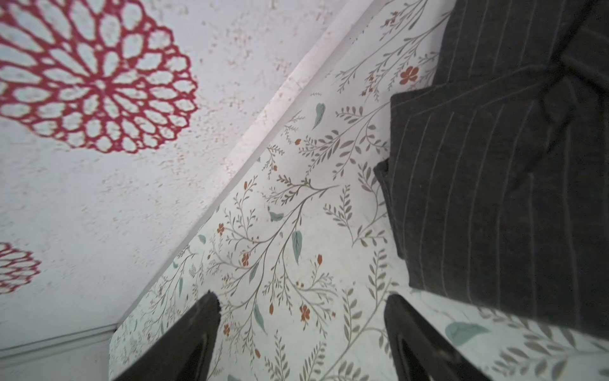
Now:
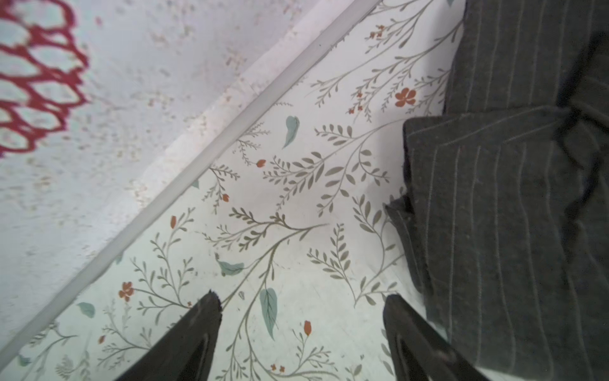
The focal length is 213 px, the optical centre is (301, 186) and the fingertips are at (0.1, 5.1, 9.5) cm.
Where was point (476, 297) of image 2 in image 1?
[419, 232]
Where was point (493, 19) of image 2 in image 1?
out of view
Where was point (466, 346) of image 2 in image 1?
[415, 271]
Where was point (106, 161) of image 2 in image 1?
[209, 145]
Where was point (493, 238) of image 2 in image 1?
[447, 189]
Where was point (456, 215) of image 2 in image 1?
[415, 170]
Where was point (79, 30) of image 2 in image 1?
[192, 68]
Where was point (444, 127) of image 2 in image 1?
[420, 98]
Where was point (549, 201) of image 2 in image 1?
[513, 157]
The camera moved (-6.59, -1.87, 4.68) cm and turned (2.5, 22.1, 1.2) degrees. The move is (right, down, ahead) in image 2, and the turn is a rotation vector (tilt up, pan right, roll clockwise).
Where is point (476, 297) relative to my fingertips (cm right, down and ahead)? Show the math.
Same point in image 1: (419, 232)
Lens distortion: small
With the camera's turn undone = (419, 232) rotated by (-2.5, -22.1, -1.2) degrees = (328, 234)
Disparity in x = 328 - 476 = -148 px
Pixels from centre = 328 - 301 = 27 px
Depth = (focal length × move right - pixels from centre × move ahead) / disparity = (213 × (-6.59) - 27 × 4.68) / (-148) = (-1403.67 - 126.36) / (-148) = -1530.03 / (-148) = 10.3 cm
Right of the camera ≈ 8.5 cm
Down from the camera ≈ 5.0 cm
From the fingertips = (right, down, depth) - fingertips = (8.5, 5.0, 10.3) - (0.1, 5.1, 9.5) = (8.4, -0.1, 0.8) cm
If I closed now, would that point be between the fingertips? no
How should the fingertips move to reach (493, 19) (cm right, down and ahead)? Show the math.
Same point in image 1: out of view, so can't triangulate
Estimated depth ≈ 14.1 cm
Right of the camera ≈ 12.8 cm
Down from the camera ≈ -10.4 cm
From the fingertips = (right, down, depth) - fingertips = (12.8, -10.4, 14.1) - (0.1, 5.1, 9.5) = (12.7, -15.5, 4.6) cm
If I closed now, would that point be between the fingertips? no
